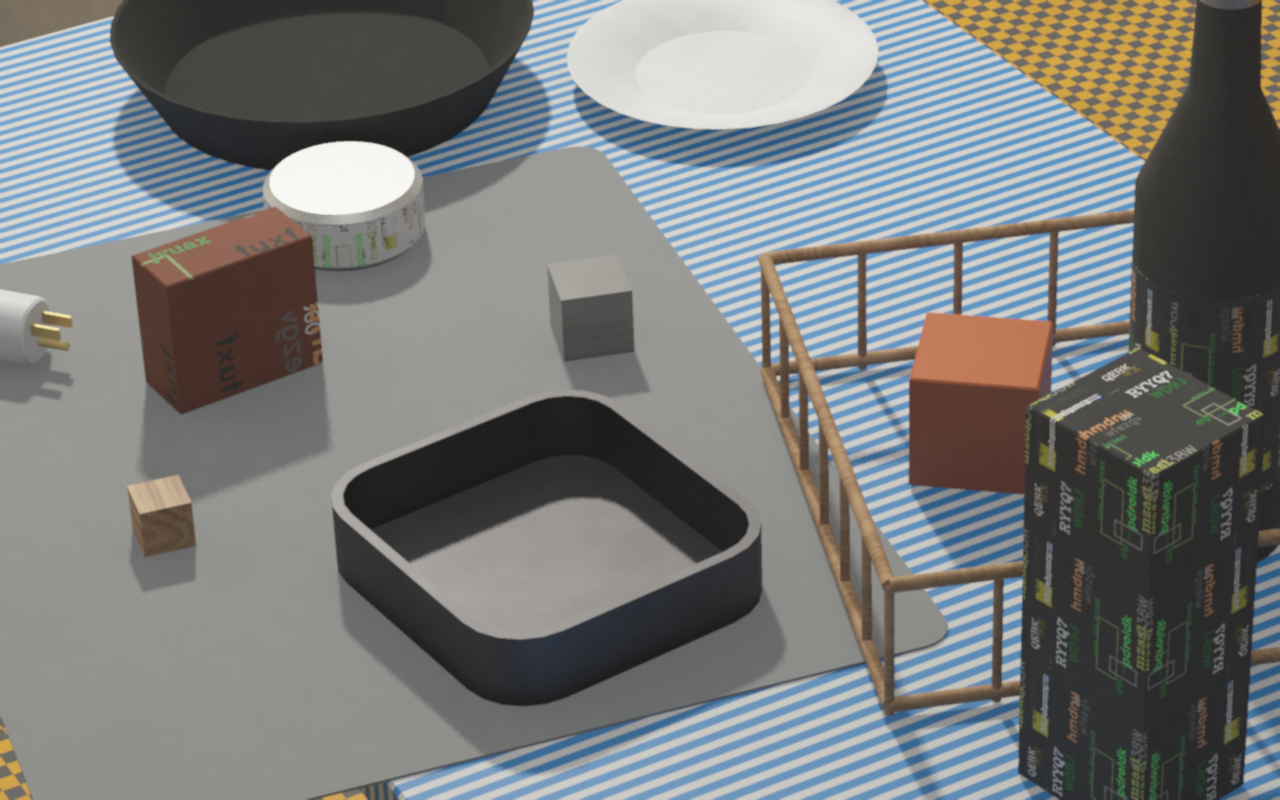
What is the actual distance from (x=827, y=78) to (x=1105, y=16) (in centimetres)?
149.2

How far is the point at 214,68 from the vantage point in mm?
2366

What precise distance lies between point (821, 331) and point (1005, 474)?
0.576 feet

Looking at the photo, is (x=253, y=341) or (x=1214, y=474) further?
(x=253, y=341)

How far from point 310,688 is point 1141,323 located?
0.413 meters

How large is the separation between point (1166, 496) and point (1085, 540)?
52 mm

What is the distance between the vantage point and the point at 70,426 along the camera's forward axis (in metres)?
2.060

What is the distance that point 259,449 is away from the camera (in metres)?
2.037

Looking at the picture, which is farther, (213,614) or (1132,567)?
(213,614)

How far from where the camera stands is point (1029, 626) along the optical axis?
175.5cm

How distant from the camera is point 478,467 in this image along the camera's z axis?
1993 millimetres

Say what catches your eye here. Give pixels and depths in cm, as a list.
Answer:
- can (350, 202): 216.8 cm
- tray (547, 546): 195.3 cm

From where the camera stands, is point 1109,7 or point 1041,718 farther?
point 1109,7

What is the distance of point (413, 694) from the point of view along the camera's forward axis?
186.4 cm

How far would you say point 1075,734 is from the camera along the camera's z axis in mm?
1759

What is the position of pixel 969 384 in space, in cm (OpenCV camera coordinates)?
(15.6, -0.7, 195.3)

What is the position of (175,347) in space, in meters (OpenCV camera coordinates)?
(-0.231, -0.026, 2.043)

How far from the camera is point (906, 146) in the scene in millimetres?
2273
